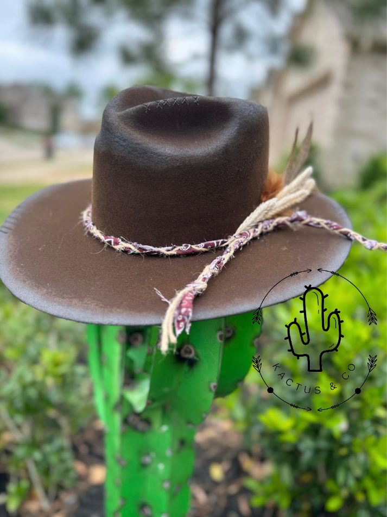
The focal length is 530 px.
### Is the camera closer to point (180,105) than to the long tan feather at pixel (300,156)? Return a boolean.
true

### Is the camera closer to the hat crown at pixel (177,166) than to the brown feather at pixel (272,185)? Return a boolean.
true

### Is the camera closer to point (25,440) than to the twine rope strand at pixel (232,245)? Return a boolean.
false

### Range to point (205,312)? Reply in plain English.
Somewhere near 0.446 meters.

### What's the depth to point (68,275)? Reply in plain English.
That's 0.495 meters.

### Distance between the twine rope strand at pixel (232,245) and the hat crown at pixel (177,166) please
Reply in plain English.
Roughly 0.090 meters in a straight line.

